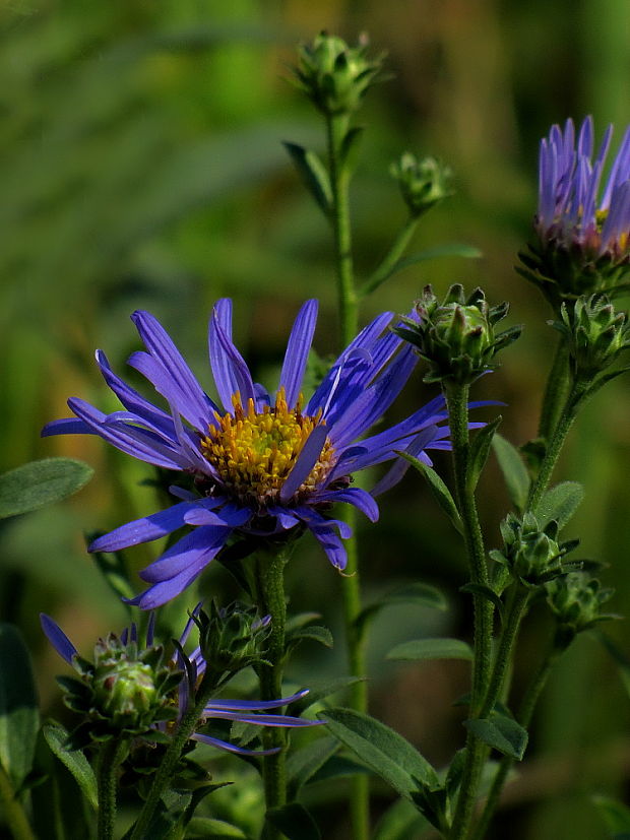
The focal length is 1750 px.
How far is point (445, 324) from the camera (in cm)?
13.9
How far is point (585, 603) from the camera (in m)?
0.158
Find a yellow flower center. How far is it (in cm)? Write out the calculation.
Position in the image: (263, 449)
Opposite edges: (201, 446), (333, 452)
Apparent size = √((333 - 201)² + (452 - 446)²) = 132 px
True size ≈ 1.2 cm
Distance = focal length × true size / apparent size = 1750 × 1.2 / 132 = 15.9 cm
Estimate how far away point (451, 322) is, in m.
0.139
